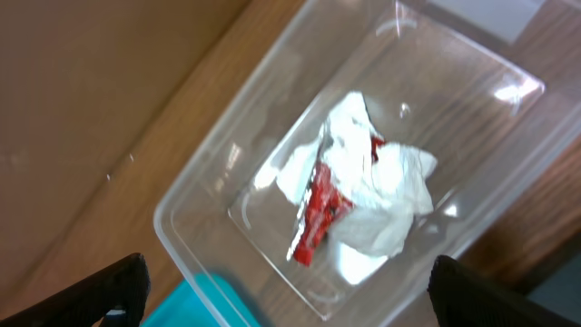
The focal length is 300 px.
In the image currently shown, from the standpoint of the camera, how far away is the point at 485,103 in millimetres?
259

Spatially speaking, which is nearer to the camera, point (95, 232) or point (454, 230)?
point (454, 230)

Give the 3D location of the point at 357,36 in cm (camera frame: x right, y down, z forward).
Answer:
(7.1, -12.9, 30.2)

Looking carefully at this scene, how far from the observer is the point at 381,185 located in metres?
0.250

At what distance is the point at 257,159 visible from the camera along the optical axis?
334mm

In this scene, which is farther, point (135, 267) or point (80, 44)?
point (80, 44)

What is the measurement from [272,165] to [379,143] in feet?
0.392

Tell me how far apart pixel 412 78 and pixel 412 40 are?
0.038 m

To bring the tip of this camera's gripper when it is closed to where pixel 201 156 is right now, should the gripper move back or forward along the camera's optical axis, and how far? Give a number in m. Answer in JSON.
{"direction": "forward", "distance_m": 0.152}

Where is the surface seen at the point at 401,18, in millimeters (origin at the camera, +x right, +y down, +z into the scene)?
(113, -143, 291)

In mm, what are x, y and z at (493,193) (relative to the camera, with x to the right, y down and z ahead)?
(177, 26, 252)

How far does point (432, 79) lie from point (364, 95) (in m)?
0.064

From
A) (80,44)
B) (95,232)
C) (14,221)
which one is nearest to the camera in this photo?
(80,44)

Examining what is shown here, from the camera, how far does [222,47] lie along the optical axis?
0.370m

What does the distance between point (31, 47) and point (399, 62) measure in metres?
0.329

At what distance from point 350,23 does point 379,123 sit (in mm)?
111

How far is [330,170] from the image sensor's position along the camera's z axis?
266 mm

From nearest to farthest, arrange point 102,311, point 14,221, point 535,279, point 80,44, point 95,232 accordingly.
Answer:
point 102,311 < point 535,279 < point 80,44 < point 14,221 < point 95,232

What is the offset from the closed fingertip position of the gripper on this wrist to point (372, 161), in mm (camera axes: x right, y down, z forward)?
(74, -36, 160)

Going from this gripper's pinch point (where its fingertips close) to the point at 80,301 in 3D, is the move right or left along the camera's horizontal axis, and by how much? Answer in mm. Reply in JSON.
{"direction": "left", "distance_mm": 47}

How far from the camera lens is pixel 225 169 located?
0.334 meters

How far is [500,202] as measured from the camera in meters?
0.250

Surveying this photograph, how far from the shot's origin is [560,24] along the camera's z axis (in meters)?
0.193

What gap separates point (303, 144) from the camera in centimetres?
31.7

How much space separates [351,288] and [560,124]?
8.97 inches

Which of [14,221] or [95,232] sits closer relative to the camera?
[14,221]

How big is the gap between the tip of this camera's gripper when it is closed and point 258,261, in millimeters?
246
